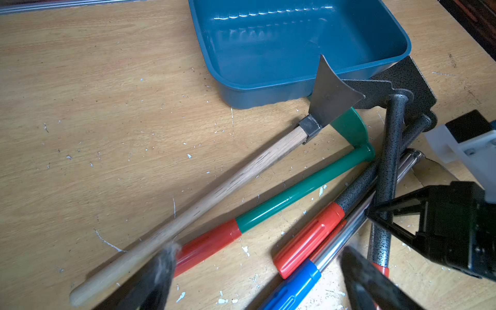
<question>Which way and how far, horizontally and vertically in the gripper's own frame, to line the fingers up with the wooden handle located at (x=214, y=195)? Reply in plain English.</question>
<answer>The gripper should go 2.0 inches left and 2.4 inches down.</answer>
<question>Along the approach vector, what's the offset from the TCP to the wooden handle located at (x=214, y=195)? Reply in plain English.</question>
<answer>4.8 inches forward.</answer>
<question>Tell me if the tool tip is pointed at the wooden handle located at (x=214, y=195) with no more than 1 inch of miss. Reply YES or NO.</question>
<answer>NO</answer>
